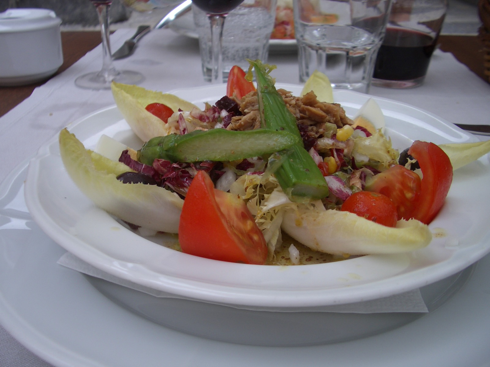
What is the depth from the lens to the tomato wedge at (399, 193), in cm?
22.4
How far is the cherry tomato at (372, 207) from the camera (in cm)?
20.8
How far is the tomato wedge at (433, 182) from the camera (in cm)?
21.6
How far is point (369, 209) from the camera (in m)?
0.20
